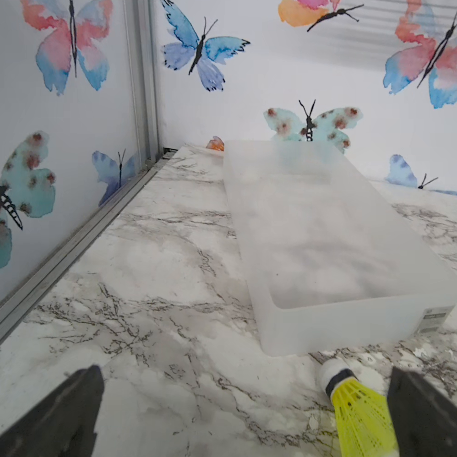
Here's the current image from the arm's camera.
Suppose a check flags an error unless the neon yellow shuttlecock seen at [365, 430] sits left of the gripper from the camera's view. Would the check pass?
no

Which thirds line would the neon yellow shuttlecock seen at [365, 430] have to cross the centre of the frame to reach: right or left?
left

